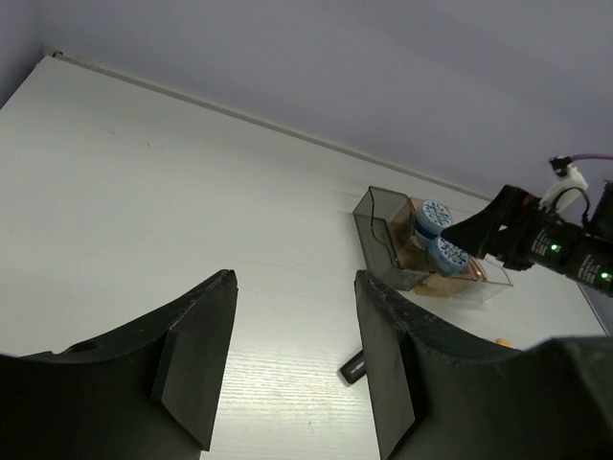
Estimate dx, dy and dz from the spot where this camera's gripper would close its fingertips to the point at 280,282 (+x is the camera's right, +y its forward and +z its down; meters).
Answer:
(-0.033, 0.354, 0.047)

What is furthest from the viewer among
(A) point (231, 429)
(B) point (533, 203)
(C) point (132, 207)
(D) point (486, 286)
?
(D) point (486, 286)

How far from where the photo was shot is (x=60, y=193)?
0.450m

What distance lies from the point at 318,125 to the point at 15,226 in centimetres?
53.6

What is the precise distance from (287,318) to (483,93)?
1.881 feet

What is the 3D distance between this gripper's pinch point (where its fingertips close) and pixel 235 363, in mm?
302

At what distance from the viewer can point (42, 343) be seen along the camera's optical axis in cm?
35.1

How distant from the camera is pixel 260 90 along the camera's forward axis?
0.695 metres

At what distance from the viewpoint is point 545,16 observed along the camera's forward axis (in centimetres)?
60.5

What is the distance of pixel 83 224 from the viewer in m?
0.438

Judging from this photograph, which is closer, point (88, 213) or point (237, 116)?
point (88, 213)

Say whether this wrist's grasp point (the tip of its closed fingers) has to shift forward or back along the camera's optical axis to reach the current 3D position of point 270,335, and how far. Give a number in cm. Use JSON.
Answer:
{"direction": "forward", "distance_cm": 30.1}

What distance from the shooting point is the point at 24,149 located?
465 mm

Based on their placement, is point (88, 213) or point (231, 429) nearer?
point (231, 429)

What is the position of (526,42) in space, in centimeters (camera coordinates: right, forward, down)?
(37.4, 63.8, -33.2)

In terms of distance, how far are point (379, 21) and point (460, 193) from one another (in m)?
0.421

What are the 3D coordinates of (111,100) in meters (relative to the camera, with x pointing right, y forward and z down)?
(-0.309, 0.580, -0.211)

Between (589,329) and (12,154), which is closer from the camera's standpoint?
(12,154)

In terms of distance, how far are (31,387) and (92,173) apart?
51.4cm

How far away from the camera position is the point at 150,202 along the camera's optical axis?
1.625 feet

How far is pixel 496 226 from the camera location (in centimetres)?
44.6

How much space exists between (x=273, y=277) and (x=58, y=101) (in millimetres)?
402

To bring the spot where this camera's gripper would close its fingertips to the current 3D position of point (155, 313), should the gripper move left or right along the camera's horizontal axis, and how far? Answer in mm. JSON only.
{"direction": "left", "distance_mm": 34}

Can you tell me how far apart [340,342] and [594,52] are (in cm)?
67.6

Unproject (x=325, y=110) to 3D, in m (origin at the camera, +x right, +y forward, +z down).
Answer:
(0.032, 0.734, -0.245)

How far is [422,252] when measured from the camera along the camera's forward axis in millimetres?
586

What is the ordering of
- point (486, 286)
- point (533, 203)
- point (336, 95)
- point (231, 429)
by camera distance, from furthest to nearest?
point (336, 95) > point (486, 286) > point (533, 203) > point (231, 429)
